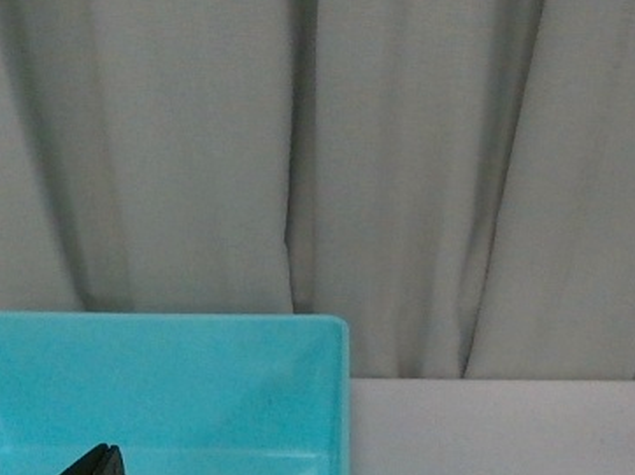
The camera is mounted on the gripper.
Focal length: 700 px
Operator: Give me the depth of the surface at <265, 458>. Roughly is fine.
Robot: The camera is 45 cm from the surface at <265, 458>.
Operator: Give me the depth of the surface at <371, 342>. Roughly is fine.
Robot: The camera is 51 cm from the surface at <371, 342>.
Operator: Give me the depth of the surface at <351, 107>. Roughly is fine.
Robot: The camera is 41 cm from the surface at <351, 107>.
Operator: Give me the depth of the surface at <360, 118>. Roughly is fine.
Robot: The camera is 42 cm from the surface at <360, 118>.
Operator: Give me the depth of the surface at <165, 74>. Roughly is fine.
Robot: The camera is 40 cm from the surface at <165, 74>.
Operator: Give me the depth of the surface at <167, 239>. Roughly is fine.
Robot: The camera is 46 cm from the surface at <167, 239>.
